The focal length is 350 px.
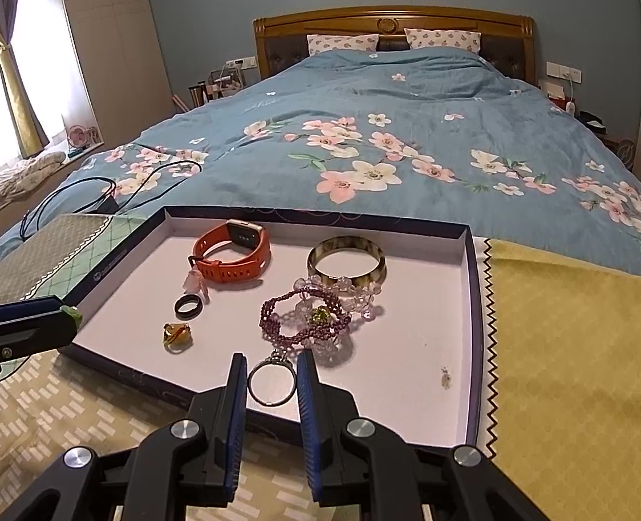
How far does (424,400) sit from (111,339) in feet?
0.743

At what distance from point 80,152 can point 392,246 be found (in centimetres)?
251.8

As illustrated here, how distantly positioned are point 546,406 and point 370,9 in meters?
2.265

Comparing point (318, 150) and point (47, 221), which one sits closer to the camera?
point (318, 150)

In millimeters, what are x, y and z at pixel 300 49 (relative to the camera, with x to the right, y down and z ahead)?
(-84, -1354, 1964)

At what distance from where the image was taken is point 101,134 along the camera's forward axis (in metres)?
2.032

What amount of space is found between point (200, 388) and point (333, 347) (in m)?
0.087

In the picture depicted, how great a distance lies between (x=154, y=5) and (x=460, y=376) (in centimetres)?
320.8

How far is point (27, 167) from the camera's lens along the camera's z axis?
5.131 feet

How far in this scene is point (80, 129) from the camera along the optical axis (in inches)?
79.13

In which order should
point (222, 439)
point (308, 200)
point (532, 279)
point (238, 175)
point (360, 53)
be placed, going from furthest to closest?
point (360, 53), point (238, 175), point (308, 200), point (532, 279), point (222, 439)

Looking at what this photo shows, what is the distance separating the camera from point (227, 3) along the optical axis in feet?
6.504

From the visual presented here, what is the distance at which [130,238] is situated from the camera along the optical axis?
30.0cm

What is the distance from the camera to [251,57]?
2201 millimetres

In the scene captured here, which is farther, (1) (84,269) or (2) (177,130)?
(2) (177,130)

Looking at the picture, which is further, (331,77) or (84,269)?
(331,77)

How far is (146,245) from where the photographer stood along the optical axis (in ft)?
1.046

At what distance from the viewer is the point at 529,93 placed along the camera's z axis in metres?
1.286

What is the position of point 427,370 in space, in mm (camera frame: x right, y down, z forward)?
(66, 65, 197)

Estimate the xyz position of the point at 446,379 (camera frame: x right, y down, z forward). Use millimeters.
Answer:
(77, 69, 190)

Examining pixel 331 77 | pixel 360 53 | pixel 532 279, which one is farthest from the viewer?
pixel 360 53

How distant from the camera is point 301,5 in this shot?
1.883m

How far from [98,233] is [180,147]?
2.385 feet
